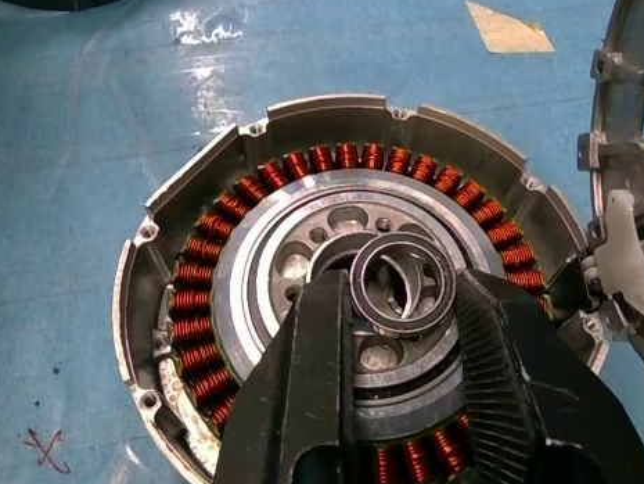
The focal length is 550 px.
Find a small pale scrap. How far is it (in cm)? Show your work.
Pixel: (504, 33)
Endpoints: (477, 25), (551, 51)
Apparent size = √((551 − 477)² + (51 − 25)²) = 78 px
Real size ≈ 2.8 cm
Depth = focal length × real size / apparent size = 550 × 2.8 / 78 = 19.7 cm
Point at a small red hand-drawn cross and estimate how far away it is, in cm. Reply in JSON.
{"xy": [58, 436], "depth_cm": 12.3}
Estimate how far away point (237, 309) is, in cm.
10.4
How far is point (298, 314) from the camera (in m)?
0.08
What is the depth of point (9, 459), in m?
0.12
